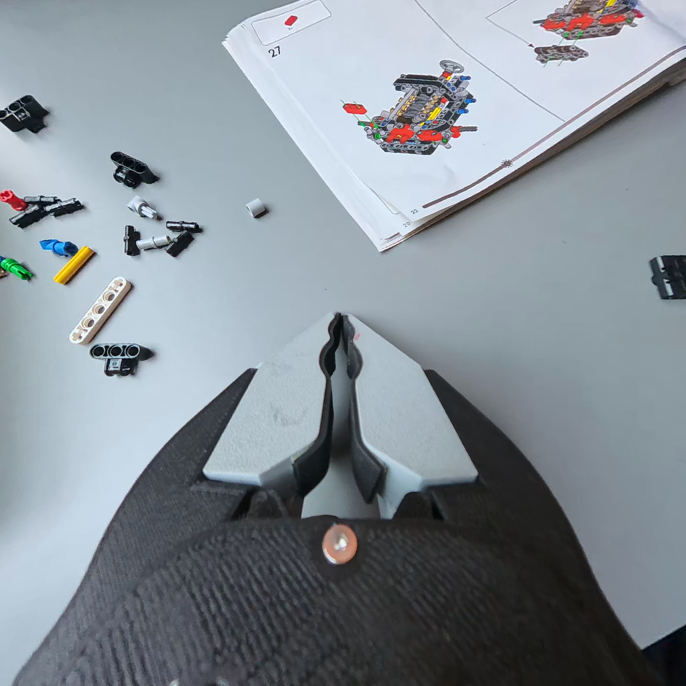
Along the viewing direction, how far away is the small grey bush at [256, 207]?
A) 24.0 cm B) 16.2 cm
B
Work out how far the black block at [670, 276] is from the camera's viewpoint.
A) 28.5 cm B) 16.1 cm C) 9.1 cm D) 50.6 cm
B
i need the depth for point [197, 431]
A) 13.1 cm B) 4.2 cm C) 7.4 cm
C
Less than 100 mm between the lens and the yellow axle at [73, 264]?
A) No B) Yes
A
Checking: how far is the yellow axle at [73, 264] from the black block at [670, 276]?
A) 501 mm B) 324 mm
B
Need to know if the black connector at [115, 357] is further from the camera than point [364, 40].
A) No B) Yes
A
